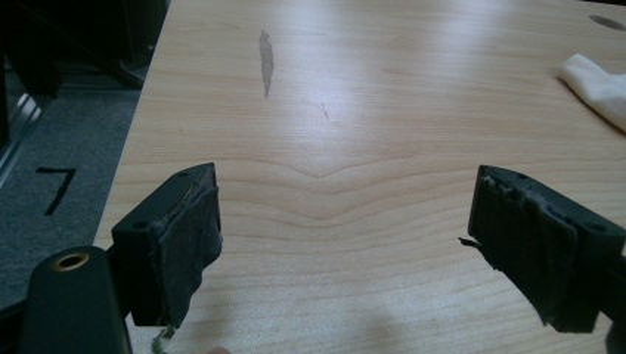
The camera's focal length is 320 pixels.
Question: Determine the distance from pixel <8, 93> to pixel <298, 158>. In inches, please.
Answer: 47.2 inches

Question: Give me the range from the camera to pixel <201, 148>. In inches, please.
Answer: 6.3 inches

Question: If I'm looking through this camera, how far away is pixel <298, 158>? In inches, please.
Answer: 6.5 inches

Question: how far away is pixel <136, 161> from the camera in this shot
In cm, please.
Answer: 14.8 centimeters

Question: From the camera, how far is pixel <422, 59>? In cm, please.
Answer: 26.7 centimeters

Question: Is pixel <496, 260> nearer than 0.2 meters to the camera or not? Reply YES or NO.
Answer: YES

